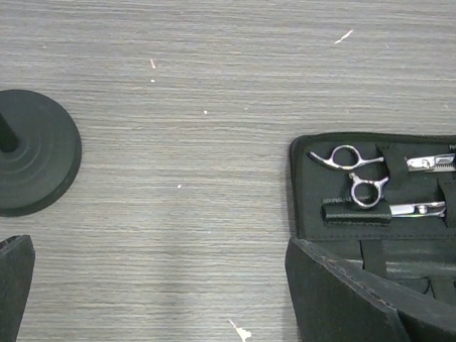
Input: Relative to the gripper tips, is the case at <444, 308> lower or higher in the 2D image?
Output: Lower.
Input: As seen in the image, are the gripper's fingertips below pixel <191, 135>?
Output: Yes.
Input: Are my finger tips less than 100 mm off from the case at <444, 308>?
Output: Yes.
